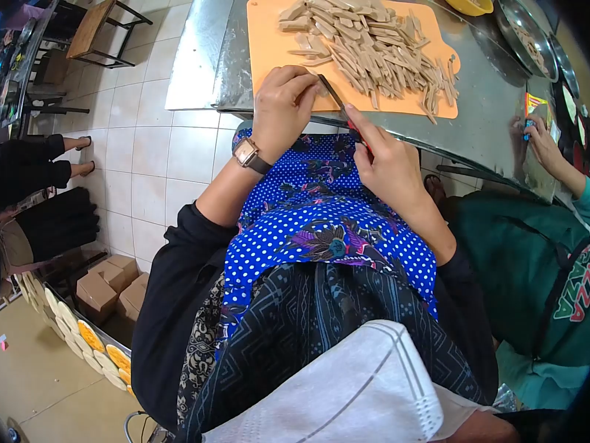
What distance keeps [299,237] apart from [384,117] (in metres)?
0.23

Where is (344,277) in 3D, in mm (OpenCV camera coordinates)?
(48, 53, 208)

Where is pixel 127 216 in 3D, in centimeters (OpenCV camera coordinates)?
(-113.5, -3.2, 123.4)

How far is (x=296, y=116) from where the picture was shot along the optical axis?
0.26 m

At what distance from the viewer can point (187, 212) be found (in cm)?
31.4

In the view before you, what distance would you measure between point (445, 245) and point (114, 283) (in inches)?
61.73

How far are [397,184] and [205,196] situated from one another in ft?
0.85

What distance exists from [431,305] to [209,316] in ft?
0.69

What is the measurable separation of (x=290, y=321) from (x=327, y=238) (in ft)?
0.26

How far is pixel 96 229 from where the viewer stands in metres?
1.24

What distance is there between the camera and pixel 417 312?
146mm

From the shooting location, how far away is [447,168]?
3.194 ft

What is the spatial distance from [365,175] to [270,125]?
132 mm

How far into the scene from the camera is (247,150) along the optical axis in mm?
274

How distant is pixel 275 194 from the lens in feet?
1.75

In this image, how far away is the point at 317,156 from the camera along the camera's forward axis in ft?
1.99

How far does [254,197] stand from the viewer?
540 mm

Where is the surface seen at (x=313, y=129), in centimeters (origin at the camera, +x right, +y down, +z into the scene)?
(5.8, -27.0, 62.6)
